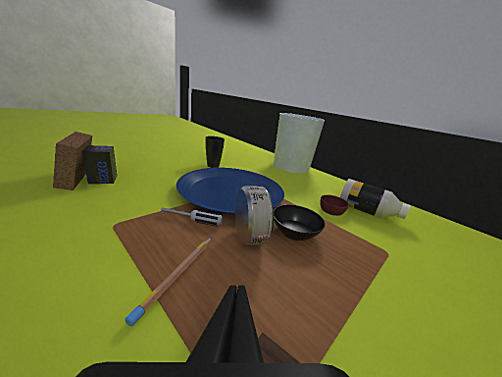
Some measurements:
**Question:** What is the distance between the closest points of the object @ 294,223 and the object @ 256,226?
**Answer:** 2.4 centimeters

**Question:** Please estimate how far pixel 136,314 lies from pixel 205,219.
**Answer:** 16.5 centimeters

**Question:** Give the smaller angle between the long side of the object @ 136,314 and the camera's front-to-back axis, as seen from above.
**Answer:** 18 deg

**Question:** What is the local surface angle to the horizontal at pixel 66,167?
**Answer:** 90 deg

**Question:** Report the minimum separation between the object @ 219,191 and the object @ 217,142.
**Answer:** 4.1 centimeters

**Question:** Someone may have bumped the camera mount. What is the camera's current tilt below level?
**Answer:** 24 deg

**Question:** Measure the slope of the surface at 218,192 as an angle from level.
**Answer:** 0 deg

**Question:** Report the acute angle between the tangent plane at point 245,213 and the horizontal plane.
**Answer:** 89 deg

